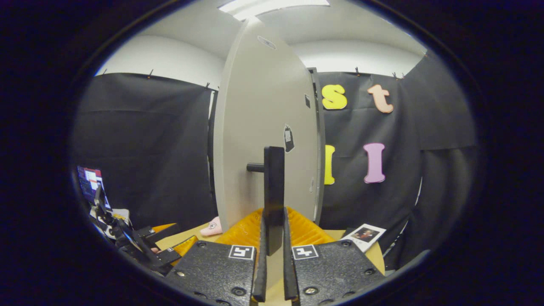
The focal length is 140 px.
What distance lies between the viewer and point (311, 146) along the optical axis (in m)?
0.356

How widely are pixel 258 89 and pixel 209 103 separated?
1189 mm

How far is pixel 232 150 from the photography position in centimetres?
11.2

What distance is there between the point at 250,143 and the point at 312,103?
0.343m

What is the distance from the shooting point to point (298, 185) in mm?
274

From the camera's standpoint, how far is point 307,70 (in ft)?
1.267

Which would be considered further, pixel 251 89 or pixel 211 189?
pixel 211 189

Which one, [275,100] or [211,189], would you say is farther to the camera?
[211,189]

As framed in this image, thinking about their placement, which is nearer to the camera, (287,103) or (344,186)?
(287,103)

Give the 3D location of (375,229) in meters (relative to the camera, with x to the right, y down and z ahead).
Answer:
(0.618, 0.499, 0.527)

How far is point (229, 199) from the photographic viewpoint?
10.5cm

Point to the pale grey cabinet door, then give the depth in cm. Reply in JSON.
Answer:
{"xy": [263, 127], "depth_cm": 15.6}

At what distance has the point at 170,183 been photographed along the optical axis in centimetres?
75.2

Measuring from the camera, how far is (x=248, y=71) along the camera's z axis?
0.425 feet

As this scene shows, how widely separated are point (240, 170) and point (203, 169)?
40.82 inches

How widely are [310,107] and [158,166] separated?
3.324 ft

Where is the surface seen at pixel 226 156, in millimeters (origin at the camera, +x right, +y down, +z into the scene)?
(-38, 0, 106)

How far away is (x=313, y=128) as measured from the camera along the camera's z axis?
0.382 meters

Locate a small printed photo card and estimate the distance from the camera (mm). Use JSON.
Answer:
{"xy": [364, 235], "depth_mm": 512}
